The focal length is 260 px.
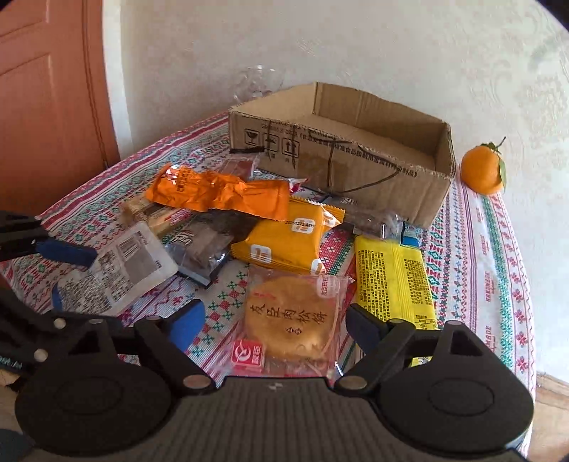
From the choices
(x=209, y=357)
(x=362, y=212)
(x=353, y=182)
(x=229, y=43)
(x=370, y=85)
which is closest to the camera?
(x=209, y=357)

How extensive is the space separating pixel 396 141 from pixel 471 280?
11.38 inches

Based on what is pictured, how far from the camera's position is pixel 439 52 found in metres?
0.297

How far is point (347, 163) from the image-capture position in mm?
235

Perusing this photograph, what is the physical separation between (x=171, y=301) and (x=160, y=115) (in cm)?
75.5

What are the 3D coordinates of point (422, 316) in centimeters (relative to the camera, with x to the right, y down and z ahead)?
(10.4, 5.2, 16.3)

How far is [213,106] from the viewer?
604mm

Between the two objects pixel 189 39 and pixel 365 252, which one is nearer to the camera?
pixel 365 252

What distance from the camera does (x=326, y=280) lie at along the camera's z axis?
16.7 centimetres

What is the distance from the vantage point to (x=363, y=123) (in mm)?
416

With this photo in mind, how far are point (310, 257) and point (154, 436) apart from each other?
15.1 cm

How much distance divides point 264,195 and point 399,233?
12.2cm

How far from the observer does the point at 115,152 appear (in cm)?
82.2

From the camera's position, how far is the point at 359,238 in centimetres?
22.1

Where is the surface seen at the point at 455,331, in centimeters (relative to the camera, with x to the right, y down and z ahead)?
(6.4, 3.1, 7.5)

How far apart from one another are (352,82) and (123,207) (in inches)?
17.28

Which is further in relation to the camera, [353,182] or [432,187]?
[353,182]

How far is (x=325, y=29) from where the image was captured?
14.61 inches

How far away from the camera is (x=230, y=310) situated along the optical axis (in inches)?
6.87

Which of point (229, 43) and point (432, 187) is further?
point (229, 43)

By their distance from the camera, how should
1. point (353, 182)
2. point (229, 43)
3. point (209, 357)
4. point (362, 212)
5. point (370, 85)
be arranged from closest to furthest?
1. point (209, 357)
2. point (362, 212)
3. point (353, 182)
4. point (370, 85)
5. point (229, 43)

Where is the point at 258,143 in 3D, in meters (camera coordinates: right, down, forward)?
(-0.018, -0.109, 0.276)

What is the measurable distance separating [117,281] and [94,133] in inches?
33.15
